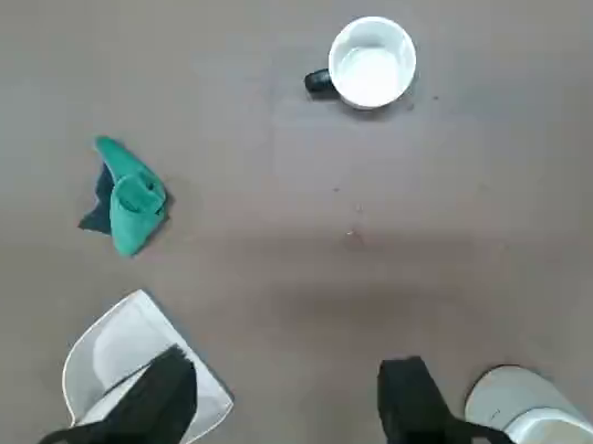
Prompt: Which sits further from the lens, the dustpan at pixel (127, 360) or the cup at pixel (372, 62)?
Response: The dustpan.

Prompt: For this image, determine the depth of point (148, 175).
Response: 58.3 centimetres.

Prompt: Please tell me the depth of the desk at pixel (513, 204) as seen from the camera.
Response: 56.1 centimetres.

